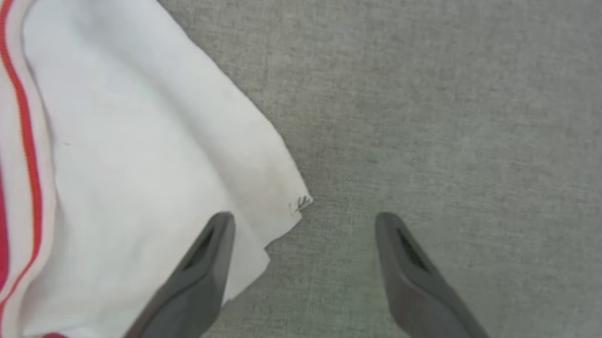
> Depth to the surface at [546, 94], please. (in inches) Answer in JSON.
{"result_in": 6.0}
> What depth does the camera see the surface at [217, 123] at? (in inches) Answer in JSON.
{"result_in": 5.1}
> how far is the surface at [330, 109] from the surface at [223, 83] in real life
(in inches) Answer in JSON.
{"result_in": 1.6}
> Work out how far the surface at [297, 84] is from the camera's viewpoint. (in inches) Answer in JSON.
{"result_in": 5.5}
